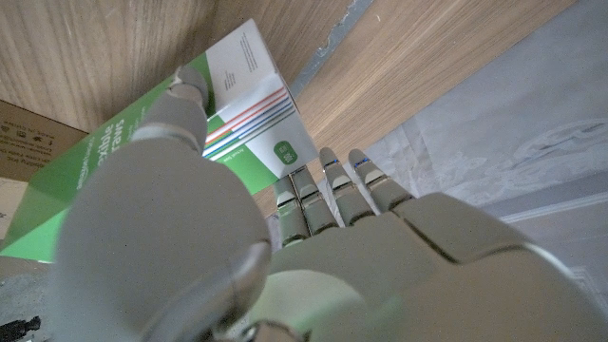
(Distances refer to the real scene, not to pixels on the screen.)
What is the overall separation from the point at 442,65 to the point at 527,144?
15.0 centimetres

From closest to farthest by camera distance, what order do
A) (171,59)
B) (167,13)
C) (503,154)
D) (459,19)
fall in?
1. (167,13)
2. (171,59)
3. (459,19)
4. (503,154)

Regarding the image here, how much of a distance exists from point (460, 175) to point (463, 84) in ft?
0.462

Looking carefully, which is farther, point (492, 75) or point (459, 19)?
point (492, 75)

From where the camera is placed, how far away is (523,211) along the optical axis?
28.1 cm

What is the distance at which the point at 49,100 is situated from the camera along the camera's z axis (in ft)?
0.622

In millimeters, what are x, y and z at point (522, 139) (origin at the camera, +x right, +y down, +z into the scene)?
(305, -47, 290)

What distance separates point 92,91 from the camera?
194 millimetres

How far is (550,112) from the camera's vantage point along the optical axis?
10.75 inches

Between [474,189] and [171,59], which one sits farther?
[474,189]

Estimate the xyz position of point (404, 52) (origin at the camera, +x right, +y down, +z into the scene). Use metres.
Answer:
(0.129, -0.140, 0.260)

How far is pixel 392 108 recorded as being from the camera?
1.196ft

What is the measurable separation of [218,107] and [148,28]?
0.397 feet

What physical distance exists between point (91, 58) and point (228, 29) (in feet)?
0.363

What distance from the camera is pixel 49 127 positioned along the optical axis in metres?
0.201

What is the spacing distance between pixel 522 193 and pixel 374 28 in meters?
0.281

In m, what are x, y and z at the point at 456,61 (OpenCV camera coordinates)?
(0.225, -0.152, 0.302)

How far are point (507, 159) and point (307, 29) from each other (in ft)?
1.053

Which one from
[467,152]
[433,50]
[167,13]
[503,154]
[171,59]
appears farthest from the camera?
[467,152]

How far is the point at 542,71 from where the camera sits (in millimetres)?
282

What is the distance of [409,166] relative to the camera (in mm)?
408

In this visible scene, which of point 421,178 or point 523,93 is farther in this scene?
point 421,178

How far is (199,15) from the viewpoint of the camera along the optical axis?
16.5 cm
